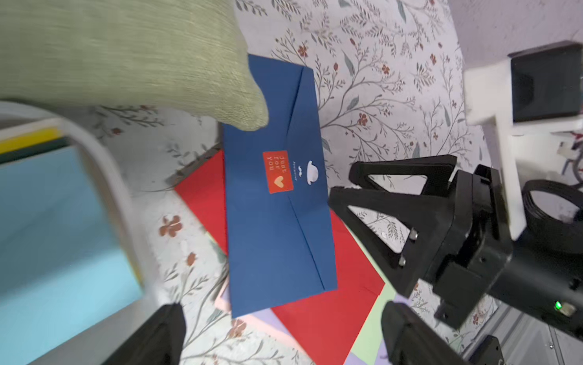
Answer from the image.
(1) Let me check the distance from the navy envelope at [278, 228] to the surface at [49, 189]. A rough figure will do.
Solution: 16 centimetres
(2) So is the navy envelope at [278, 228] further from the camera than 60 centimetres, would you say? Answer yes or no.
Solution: No
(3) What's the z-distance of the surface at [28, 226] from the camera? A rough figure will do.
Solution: 12 centimetres
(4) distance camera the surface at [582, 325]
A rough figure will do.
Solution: 14 centimetres
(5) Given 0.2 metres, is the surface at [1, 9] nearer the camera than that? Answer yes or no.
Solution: Yes
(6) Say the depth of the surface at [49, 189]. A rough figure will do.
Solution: 12 centimetres
